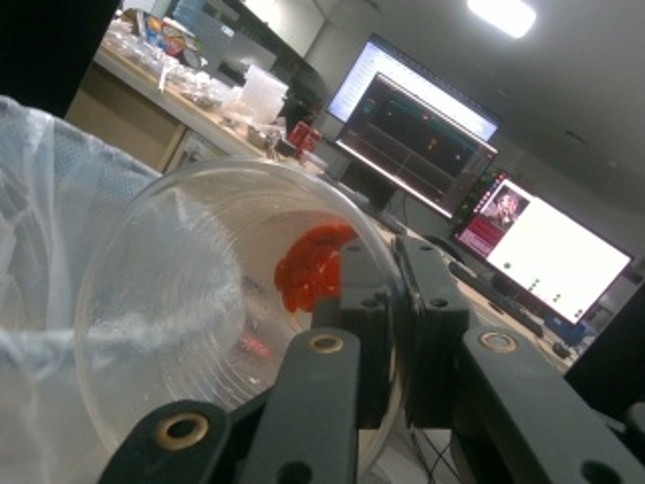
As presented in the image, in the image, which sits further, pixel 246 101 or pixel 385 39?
pixel 385 39

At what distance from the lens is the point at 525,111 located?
4.12 meters

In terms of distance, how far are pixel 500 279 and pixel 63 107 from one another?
160.3cm

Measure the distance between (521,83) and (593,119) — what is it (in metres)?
0.75

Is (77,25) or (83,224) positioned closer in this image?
(83,224)

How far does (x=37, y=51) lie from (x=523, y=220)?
162.4cm

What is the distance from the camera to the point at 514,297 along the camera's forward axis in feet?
5.66

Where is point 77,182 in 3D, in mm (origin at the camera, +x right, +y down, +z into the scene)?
(-167, -41, 307)

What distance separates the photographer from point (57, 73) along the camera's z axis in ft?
3.68

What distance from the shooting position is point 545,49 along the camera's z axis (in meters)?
3.58

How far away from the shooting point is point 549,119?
13.360ft

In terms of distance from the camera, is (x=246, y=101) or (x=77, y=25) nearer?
(x=77, y=25)

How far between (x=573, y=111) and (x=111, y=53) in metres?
4.03

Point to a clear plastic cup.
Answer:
(220, 303)

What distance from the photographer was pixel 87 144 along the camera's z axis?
1.005 feet

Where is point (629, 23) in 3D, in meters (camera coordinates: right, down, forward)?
(2.065, -1.469, 2.819)

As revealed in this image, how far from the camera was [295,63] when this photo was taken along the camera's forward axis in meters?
4.42

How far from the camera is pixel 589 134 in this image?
399.1cm
